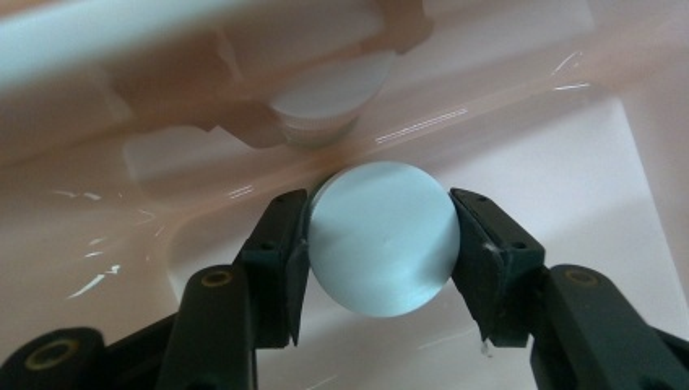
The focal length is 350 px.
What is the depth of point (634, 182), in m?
0.154
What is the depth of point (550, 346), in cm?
6.7
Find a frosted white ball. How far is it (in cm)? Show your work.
Pixel: (384, 226)
Edges: (384, 163), (384, 316)
Apparent span = 316 - 163 = 153 px
Physical span ~ 3.9 cm
Depth = focal length * physical span / apparent span = 350 * 3.9 / 153 = 8.9 cm
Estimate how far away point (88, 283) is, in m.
0.138
